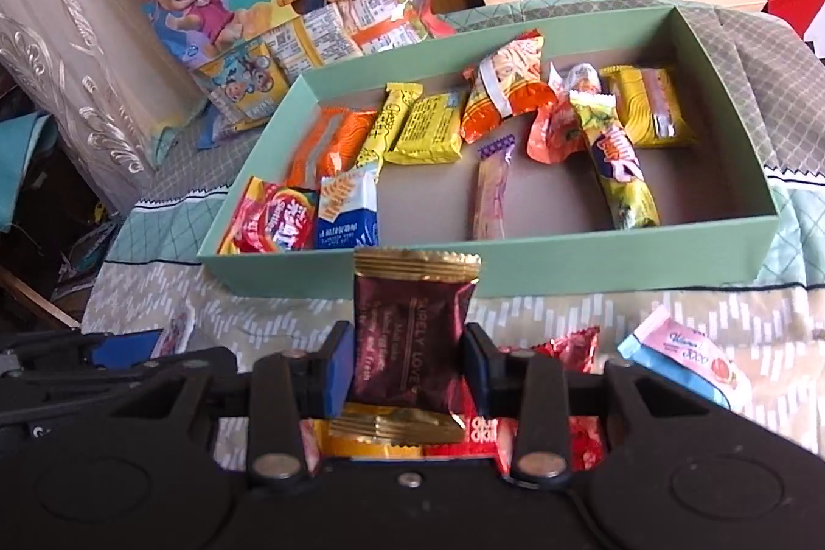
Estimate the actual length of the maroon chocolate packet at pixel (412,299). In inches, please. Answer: 1.8
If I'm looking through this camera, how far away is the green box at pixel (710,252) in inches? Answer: 7.8
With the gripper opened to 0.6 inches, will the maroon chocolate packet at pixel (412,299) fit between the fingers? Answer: Nope.
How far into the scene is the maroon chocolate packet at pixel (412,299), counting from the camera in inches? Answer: 5.1
